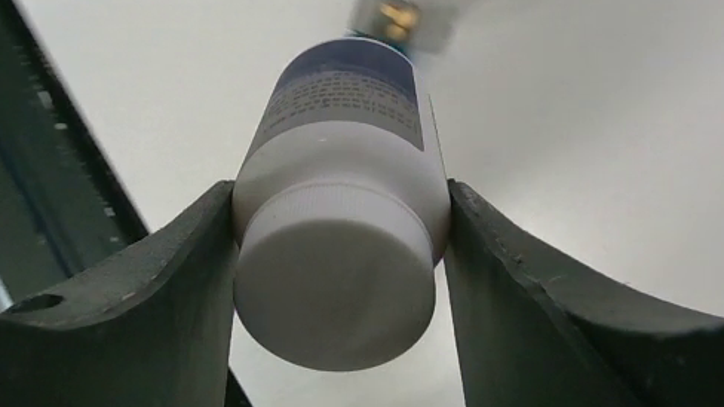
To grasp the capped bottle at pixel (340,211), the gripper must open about 4.6 cm.
